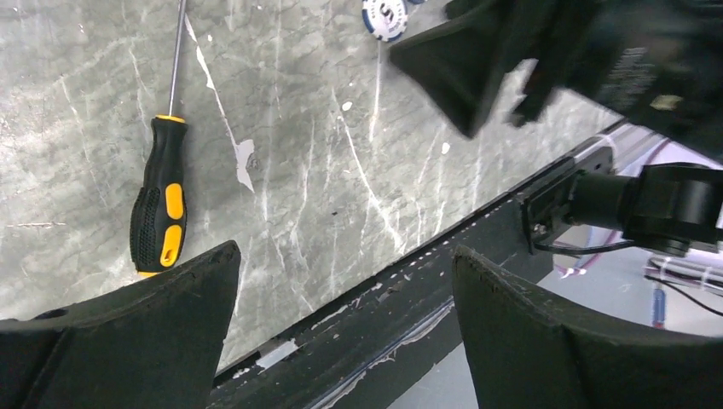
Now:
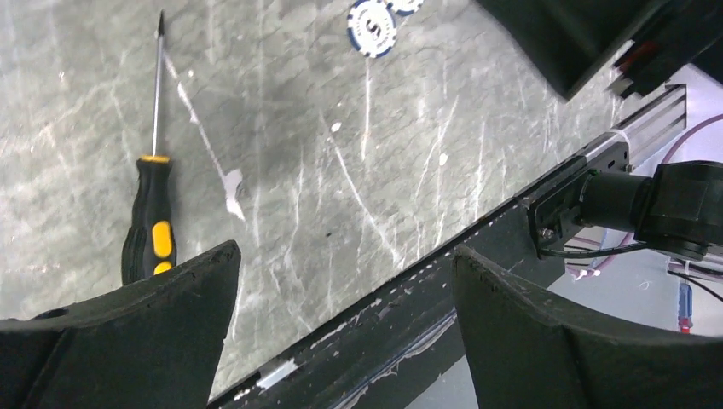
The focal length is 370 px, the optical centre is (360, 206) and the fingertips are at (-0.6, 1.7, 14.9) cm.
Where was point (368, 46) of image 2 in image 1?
[381, 30]
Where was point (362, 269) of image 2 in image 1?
[365, 252]
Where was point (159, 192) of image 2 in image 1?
[174, 152]
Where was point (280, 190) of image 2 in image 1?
[290, 164]
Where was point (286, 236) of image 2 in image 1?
[293, 212]
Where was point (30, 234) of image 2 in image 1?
[36, 188]
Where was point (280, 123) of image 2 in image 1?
[294, 97]
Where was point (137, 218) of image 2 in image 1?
[151, 178]
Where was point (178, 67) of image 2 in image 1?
[198, 31]
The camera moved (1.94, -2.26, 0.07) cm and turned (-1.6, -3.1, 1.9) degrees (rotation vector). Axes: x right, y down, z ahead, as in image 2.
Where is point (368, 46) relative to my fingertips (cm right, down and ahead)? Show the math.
Match in image 1: (381, 30)
Lens distortion: small
Without the rotation = (381, 30) rotated by (1.6, 3.1, -1.9) degrees = (395, 15)
Parallax in y = 15 - 46 = -31 px
Pixels from centre = 15 - 206 = -191 px
Depth = (focal length * move down - pixels from centre * move ahead) / parallax = (370 * (-2.26) - (-191) * 0.07) / (-31) = (-836.2 - (-13.37)) / (-31) = -822.83 / (-31) = 26.5 cm
Right of the camera = (x - centre x) * depth / focal length = (368 - 360) * 26.5 / 370 = 0.6 cm
Down from the camera = (y - centre y) * depth / focal length = (46 - 206) * 26.5 / 370 = -11.5 cm
Offset = (right, down, depth) - fingertips = (0.6, -11.5, 26.5) - (-0.6, 1.7, 14.9) = (1.2, -13.2, 11.6) cm
Between the fingers? no
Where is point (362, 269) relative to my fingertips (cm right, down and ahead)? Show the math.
Match in image 1: (365, 252)
Lens distortion: small
Without the rotation = (365, 252) rotated by (1.6, 3.1, -1.9) degrees = (386, 241)
Parallax in y = 241 - 269 = -28 px
Pixels from centre = 241 - 206 = 35 px
Depth = (focal length * move down - pixels from centre * move ahead) / parallax = (370 * (-2.26) - 35 * 0.07) / (-28) = (-836.2 - 2.45) / (-28) = -838.65 / (-28) = 30.0 cm
Right of the camera = (x - centre x) * depth / focal length = (362 - 360) * 30.0 / 370 = 0.2 cm
Down from the camera = (y - centre y) * depth / focal length = (269 - 206) * 30.0 / 370 = 5.1 cm
Offset = (right, down, depth) - fingertips = (0.2, 5.1, 30.0) - (-0.6, 1.7, 14.9) = (0.8, 3.4, 15.1) cm
Between the fingers? no
